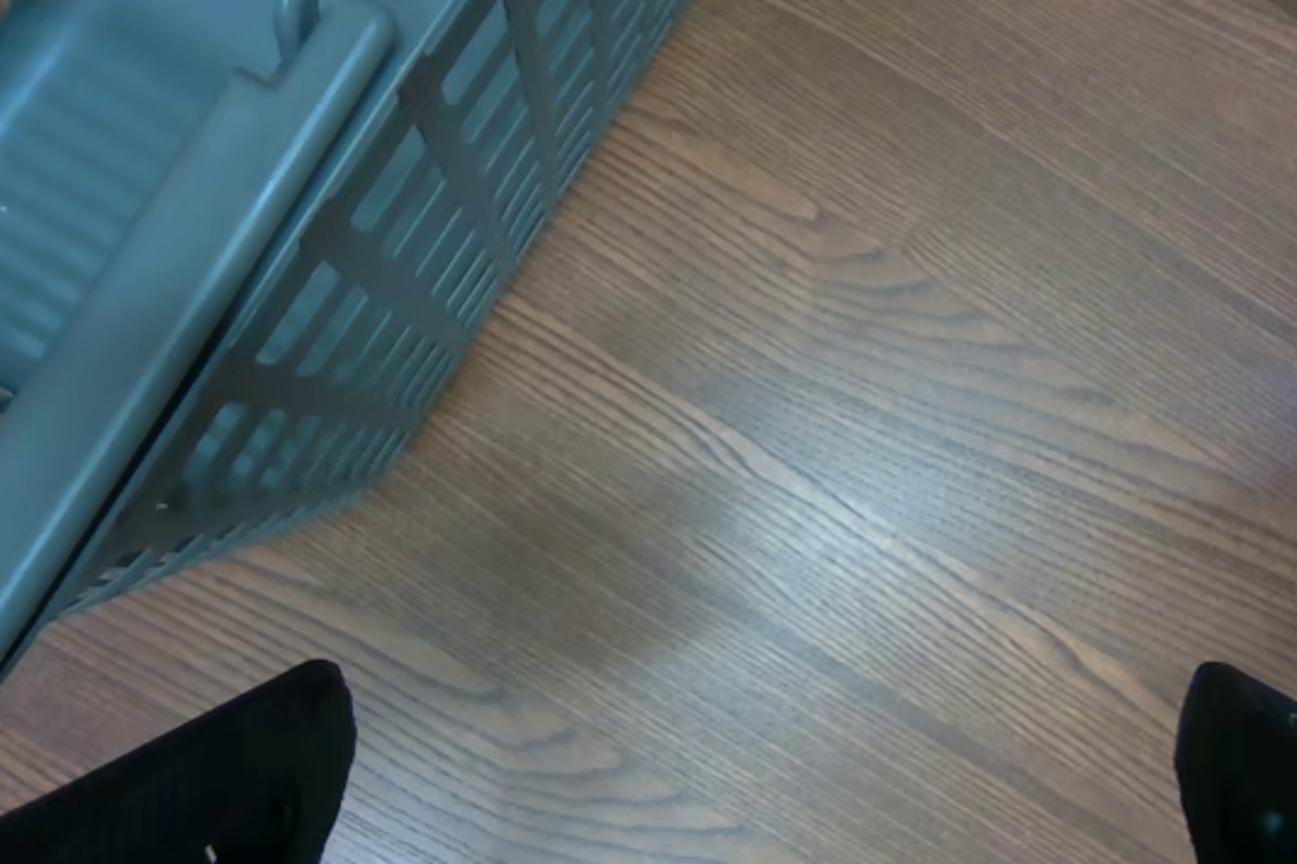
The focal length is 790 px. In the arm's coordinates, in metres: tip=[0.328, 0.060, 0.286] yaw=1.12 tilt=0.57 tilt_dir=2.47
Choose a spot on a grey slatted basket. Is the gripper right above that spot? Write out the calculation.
Grey slatted basket: pixel (227, 393)
Going straight down, the gripper lands at: (662, 557)
Error right in the picture ≈ -0.096 m
Error up in the picture ≈ 0.046 m
Picture right, in the arm's axes = (cos(yaw), sin(yaw)) = (cos(1.12), sin(1.12)) = (0.436, 0.900)
Picture up, in the arm's axes = (-sin(yaw), cos(yaw)) = (-0.900, 0.436)
Move = error right × picture right + error up × picture up = -0.096 × (0.436, 0.900) + 0.046 × (-0.900, 0.436) = (-0.083, -0.066) m
New position = tip + move = (0.328, 0.060) + (-0.083, -0.066) = (0.245, -0.006) m
Distance to move = √((-0.083)² + (-0.066)²) = 0.106 m
Lined up (within 0.02 m)? 0.106 ≥ 0.02, so no
